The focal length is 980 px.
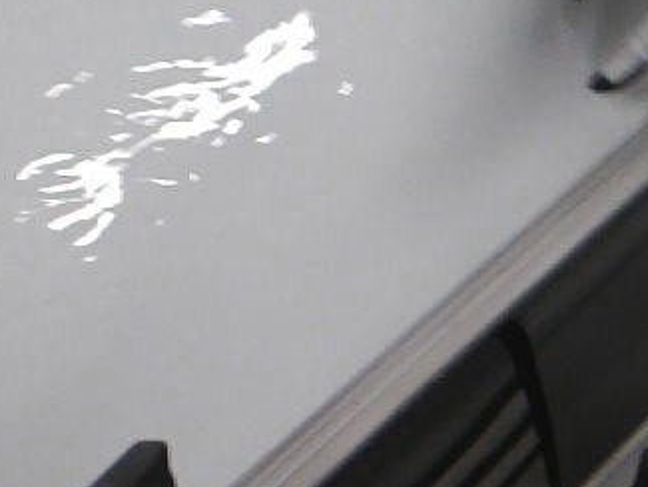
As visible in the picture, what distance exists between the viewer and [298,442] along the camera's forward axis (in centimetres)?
30.2

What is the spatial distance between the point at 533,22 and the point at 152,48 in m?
0.125

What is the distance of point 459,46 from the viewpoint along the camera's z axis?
31.0cm

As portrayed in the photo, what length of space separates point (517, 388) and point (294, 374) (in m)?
0.183

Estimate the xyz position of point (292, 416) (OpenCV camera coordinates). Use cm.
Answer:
(-1.0, 5.3, 30.3)

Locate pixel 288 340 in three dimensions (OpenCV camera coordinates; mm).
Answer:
(-11, 29, 300)

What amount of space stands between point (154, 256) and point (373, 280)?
6.8cm

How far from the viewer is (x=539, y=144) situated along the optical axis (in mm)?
324

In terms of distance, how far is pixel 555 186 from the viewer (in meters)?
0.328

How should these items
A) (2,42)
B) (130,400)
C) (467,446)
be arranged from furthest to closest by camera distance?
(467,446) → (130,400) → (2,42)

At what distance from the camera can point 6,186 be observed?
0.268 m

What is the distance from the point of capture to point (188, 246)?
0.940ft

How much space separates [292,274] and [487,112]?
8.3 cm

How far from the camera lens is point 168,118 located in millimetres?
281

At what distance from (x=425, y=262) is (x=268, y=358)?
0.194 ft

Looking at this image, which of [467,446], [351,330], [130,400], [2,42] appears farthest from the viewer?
[467,446]

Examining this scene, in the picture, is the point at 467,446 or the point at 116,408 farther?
the point at 467,446

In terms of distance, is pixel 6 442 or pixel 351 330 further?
pixel 351 330

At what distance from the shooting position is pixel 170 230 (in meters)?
0.284

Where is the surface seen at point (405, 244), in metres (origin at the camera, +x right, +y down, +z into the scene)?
(0.026, 0.000, 0.311)

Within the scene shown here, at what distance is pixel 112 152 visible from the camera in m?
0.277

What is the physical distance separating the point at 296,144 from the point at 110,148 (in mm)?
53

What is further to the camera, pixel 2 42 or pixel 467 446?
pixel 467 446
